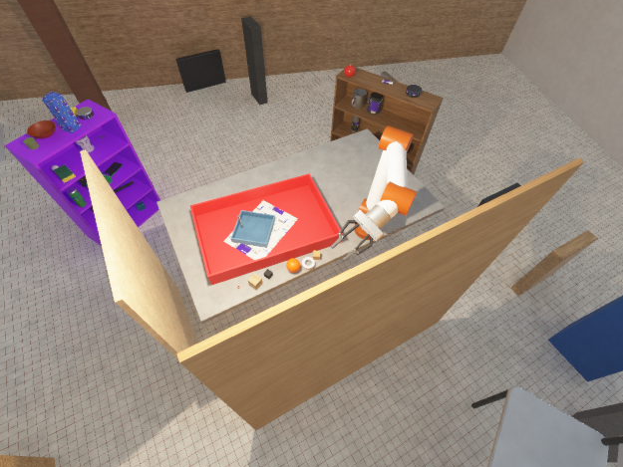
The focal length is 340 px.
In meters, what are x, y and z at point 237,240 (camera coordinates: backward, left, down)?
(-1.520, 0.332, 0.031)

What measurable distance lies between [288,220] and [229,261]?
0.34m

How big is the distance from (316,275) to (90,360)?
1.50m

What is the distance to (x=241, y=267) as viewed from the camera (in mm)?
1398

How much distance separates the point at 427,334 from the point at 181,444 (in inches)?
61.75

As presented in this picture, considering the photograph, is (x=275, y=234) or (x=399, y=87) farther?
(x=399, y=87)

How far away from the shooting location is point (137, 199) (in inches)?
97.61

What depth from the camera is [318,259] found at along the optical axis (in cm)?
149.9

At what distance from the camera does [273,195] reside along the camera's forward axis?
1712mm

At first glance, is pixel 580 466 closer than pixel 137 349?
Yes

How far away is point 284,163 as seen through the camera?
1.85m

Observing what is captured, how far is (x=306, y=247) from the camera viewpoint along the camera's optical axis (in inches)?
57.93

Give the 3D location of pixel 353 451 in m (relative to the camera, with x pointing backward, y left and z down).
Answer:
(-1.809, -0.225, 1.169)

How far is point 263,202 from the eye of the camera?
1.68 meters

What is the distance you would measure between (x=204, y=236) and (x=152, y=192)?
1347mm

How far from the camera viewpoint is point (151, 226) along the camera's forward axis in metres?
2.62

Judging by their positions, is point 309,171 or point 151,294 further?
point 309,171
